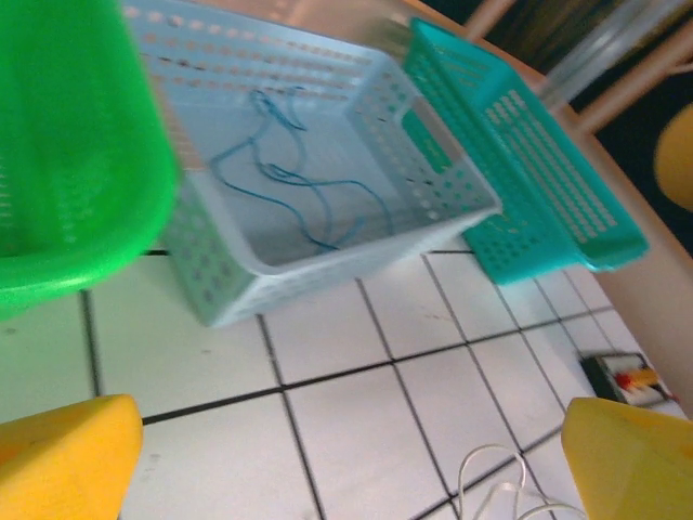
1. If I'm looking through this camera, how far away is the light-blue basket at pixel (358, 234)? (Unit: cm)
38.5 cm.
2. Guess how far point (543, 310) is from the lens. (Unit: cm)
51.3 cm.
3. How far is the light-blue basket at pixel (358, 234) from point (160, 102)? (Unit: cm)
20.8 cm.
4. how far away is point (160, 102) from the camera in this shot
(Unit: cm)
21.6 cm.
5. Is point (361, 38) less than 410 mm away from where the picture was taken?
No.
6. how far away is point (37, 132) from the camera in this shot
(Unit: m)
0.239 m.
